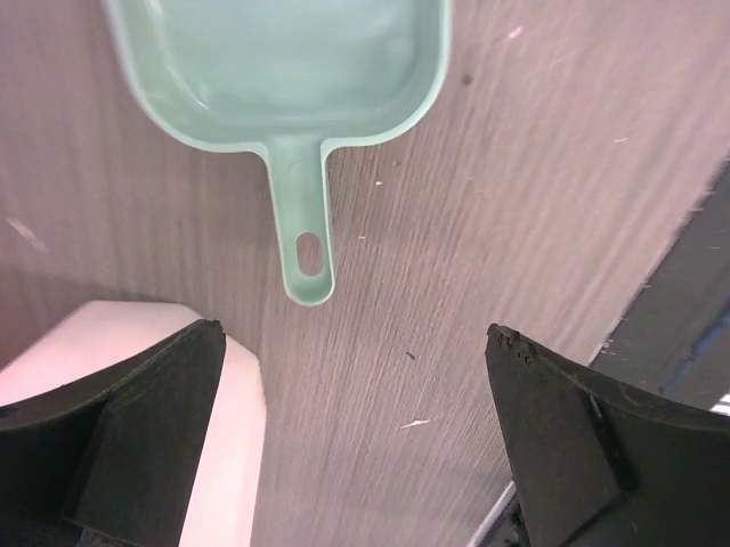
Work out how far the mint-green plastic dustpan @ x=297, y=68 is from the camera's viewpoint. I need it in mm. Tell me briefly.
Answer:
Roughly 211 mm from the viewpoint.
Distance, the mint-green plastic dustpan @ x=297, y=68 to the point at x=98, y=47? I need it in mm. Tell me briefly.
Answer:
It's about 94 mm.
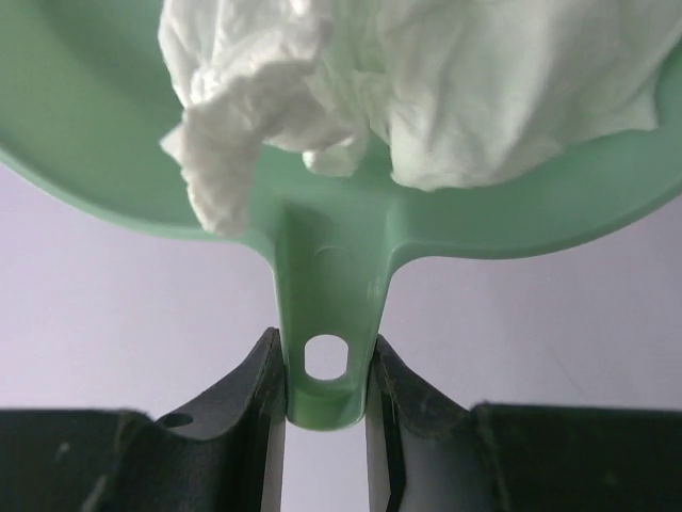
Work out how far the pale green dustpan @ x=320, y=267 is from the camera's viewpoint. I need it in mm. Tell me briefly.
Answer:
Roughly 106 mm from the viewpoint.
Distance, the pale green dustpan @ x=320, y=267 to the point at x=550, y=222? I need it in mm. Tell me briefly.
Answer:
It's about 61 mm.
